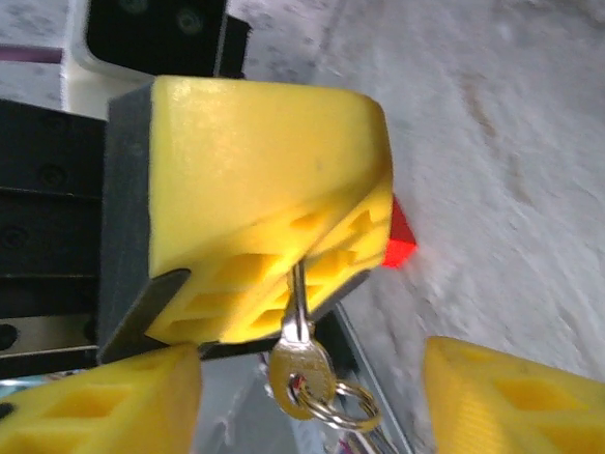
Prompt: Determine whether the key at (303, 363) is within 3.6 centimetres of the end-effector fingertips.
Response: Yes

